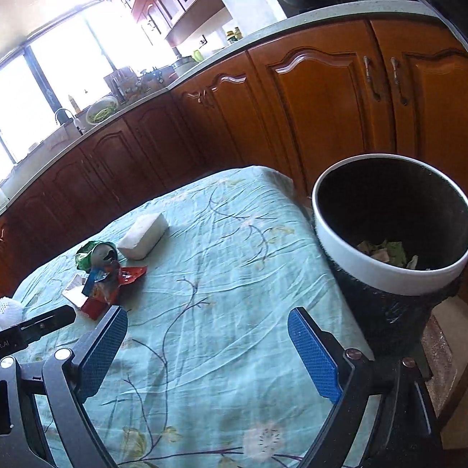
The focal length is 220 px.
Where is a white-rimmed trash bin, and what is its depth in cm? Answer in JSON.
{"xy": [374, 198], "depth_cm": 24.0}
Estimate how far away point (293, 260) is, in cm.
19.8
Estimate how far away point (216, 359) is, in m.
0.163
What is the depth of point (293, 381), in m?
0.123
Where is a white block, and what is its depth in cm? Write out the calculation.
Position in the image: (148, 228)
Edges: (126, 257), (160, 213)
Span in the image = sqrt((160 - 126)^2 + (257 - 213)^2) = 56 px
Physical span: about 8.5 cm
Depth = focal length * physical span / span in the image = 220 * 8.5 / 56 = 33.4 cm
